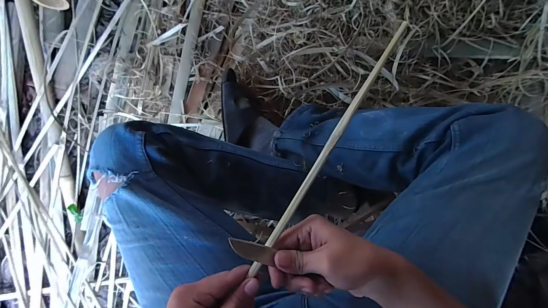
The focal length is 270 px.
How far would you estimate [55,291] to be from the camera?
72.9 cm

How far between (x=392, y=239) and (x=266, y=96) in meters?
0.416

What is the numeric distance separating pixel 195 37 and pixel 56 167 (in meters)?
0.500

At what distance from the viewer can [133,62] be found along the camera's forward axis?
682 mm

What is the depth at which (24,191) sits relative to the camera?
2.360ft

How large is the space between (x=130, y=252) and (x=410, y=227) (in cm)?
38.3

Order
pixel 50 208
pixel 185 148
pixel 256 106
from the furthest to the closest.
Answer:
pixel 50 208
pixel 256 106
pixel 185 148

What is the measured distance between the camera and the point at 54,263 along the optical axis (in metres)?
0.723

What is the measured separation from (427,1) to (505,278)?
50.3 centimetres

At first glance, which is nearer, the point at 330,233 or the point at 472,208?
the point at 330,233

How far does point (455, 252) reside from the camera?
320 mm

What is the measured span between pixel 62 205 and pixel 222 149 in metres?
0.563

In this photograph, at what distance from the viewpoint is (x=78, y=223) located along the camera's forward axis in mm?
700

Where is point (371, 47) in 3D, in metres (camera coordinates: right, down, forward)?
(0.204, -0.222, 0.558)

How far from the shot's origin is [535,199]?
325 mm

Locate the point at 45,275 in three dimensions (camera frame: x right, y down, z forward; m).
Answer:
(-0.625, 0.333, 0.732)

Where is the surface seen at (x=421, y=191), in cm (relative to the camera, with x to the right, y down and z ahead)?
(20.6, 5.2, 37.4)

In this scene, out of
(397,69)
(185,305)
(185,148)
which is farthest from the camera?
(397,69)

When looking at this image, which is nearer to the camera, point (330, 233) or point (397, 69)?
point (330, 233)

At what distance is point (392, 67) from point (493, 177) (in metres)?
0.291

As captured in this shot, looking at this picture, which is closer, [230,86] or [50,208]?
[230,86]

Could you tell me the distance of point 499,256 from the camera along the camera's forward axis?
1.053ft

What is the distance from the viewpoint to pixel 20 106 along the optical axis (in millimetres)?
742
